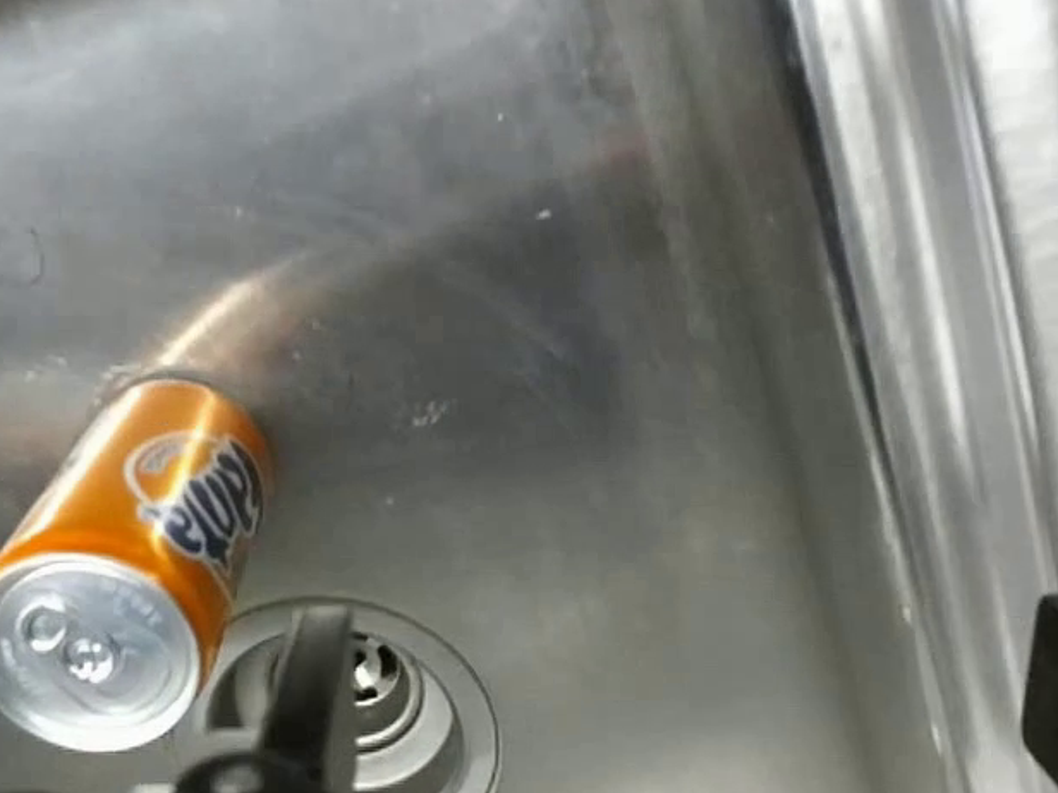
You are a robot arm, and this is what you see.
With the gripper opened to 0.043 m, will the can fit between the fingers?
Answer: Nope
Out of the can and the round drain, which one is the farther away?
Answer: The round drain
